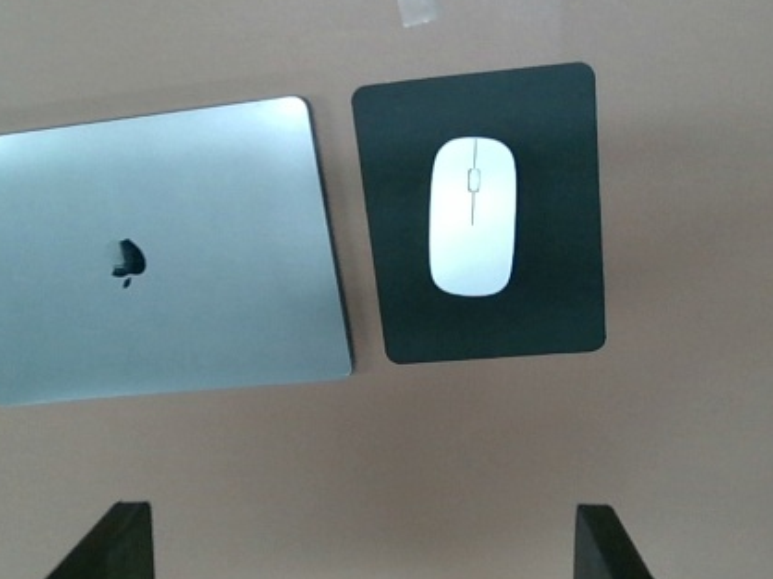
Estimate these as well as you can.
Which is the wider of the two in real life, the white mouse or the silver laptop?

silver laptop

Across the image, toward the white mouse, which way does the silver laptop need to go? Left or right?

right

